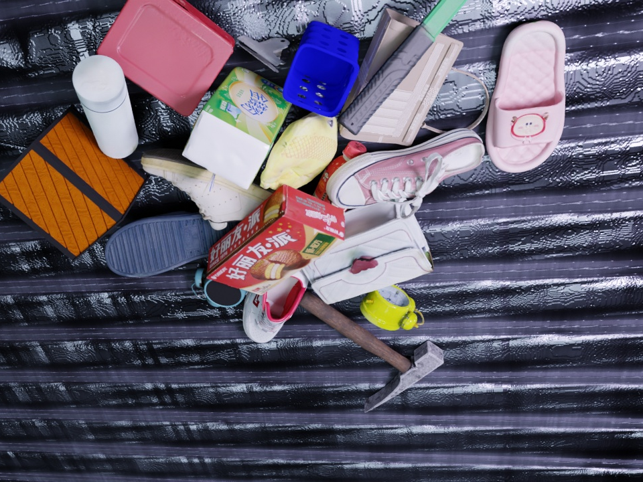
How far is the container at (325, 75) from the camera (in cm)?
85.0
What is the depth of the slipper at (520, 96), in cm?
86.6
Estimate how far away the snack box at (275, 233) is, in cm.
97.9
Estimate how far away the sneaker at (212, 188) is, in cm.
100.3
